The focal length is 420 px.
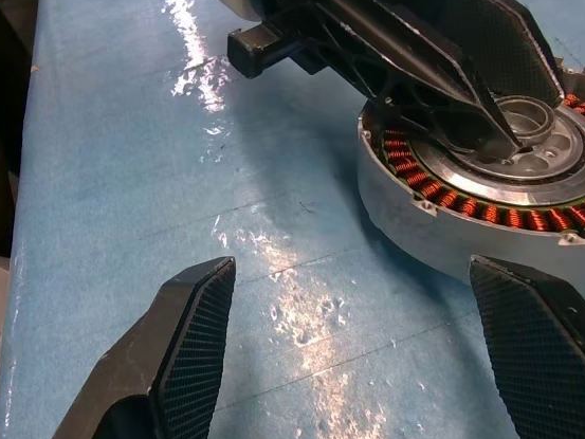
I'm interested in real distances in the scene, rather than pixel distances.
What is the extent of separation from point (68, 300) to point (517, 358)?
0.468 ft

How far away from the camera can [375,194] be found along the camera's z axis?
13.1 centimetres

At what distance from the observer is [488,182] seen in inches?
4.53

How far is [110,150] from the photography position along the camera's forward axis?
0.631 feet

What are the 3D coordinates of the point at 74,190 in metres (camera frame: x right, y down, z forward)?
(-0.093, -0.012, 0.181)

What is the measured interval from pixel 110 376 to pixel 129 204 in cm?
12.0

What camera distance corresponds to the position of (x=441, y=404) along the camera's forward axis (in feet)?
0.38

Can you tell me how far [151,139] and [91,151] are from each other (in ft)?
0.09

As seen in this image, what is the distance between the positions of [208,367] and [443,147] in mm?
90

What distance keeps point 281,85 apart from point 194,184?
7.2 cm

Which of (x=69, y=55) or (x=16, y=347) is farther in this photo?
(x=69, y=55)

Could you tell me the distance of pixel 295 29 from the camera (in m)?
0.13

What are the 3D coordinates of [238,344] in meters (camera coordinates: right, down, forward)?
(-0.017, 0.039, 0.132)

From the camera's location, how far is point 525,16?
122 mm

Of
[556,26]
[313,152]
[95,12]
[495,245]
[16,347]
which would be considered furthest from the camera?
[95,12]

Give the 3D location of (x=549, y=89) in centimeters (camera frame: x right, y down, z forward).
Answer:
(8.0, -4.1, 12.7)

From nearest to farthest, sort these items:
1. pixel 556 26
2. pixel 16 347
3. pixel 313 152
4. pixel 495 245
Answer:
pixel 495 245, pixel 16 347, pixel 313 152, pixel 556 26

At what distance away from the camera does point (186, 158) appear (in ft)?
0.60

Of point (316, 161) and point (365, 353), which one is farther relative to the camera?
point (316, 161)

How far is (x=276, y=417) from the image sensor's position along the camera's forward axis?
0.12m

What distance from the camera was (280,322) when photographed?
0.440ft

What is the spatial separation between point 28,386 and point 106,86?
15.4 cm

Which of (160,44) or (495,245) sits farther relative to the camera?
(160,44)
